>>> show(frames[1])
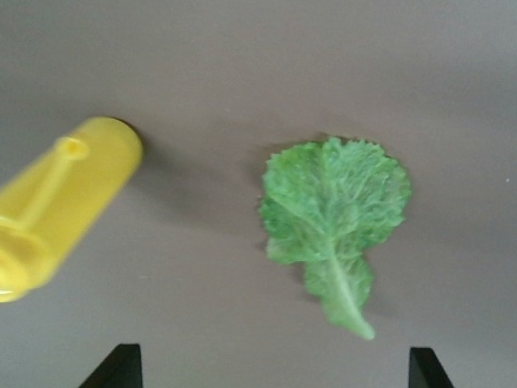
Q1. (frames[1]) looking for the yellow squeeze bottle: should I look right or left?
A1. Left

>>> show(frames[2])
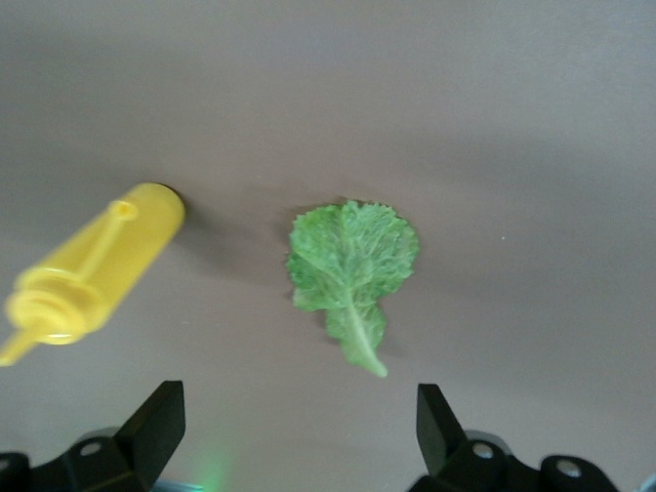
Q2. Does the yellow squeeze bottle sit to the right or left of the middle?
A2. Left

